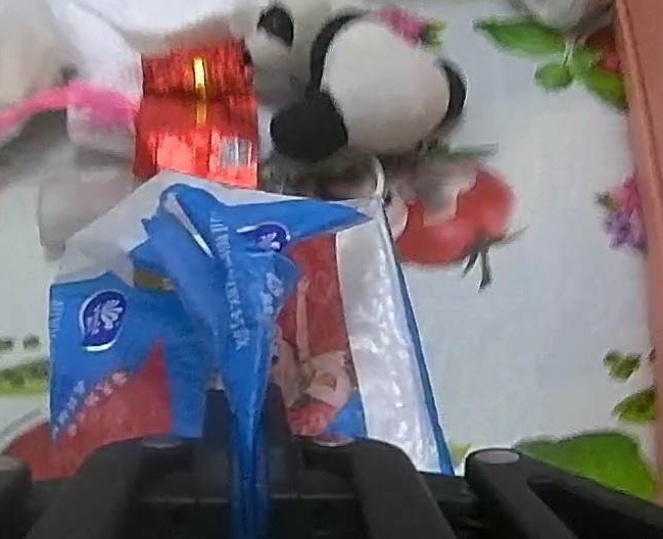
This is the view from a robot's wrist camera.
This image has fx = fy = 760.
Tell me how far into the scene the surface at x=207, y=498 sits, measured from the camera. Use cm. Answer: The depth is 9 cm.
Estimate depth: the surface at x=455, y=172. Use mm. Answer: It's roughly 346 mm from the lens.
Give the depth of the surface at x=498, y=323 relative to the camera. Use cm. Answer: Depth: 29 cm.
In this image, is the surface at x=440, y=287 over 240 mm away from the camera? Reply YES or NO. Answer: YES
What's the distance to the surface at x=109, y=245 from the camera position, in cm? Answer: 17 cm.
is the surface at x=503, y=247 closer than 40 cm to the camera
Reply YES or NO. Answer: YES
